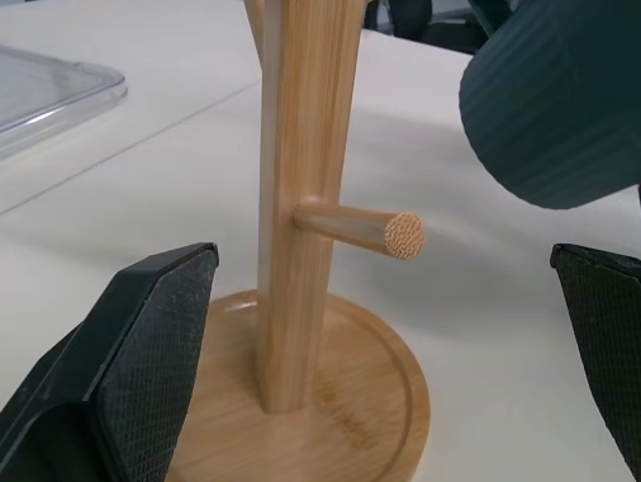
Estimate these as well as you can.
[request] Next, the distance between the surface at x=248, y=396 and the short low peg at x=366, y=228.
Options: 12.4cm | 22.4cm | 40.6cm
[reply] 12.4cm
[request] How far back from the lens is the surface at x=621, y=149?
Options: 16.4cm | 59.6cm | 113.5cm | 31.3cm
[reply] 16.4cm
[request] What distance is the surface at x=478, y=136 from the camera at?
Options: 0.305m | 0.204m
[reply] 0.204m
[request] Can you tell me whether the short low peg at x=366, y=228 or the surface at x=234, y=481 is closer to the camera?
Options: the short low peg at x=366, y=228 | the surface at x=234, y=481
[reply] the short low peg at x=366, y=228
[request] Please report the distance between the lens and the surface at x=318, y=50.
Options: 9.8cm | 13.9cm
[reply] 13.9cm
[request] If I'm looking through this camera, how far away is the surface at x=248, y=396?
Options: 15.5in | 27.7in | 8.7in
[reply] 8.7in
